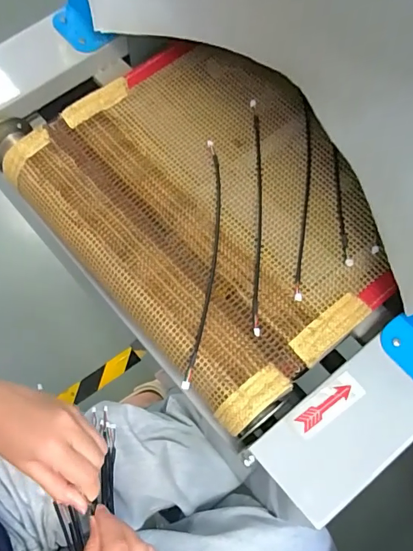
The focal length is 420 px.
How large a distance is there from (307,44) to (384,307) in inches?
9.55

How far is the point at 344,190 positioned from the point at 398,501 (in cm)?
80.9

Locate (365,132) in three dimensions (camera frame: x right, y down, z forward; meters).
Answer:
(0.134, -0.114, 0.407)

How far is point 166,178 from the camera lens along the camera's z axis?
48.4 centimetres

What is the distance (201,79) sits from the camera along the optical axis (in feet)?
1.826

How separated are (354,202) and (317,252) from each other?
6.9 centimetres

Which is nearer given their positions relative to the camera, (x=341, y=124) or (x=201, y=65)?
(x=341, y=124)

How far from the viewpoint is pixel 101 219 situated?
0.454 m

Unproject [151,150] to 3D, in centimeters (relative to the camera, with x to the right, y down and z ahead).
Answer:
(-6.4, -13.0, 50.6)

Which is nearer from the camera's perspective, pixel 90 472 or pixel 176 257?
pixel 90 472

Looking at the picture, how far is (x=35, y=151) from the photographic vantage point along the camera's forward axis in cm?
50.2

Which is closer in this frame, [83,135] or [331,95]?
[331,95]

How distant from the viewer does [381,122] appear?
384 millimetres

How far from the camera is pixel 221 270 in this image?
1.412 feet

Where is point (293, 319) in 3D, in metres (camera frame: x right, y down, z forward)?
(0.081, 0.047, 0.407)

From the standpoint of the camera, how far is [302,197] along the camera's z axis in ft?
1.596

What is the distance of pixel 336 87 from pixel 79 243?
278 millimetres

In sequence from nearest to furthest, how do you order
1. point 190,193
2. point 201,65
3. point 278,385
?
1. point 278,385
2. point 190,193
3. point 201,65

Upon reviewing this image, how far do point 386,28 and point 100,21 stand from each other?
1.096 ft

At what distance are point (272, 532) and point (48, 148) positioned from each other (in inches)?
19.14

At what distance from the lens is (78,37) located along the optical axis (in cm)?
56.5

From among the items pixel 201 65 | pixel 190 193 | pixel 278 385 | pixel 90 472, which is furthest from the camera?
pixel 201 65

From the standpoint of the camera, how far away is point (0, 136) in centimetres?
51.4
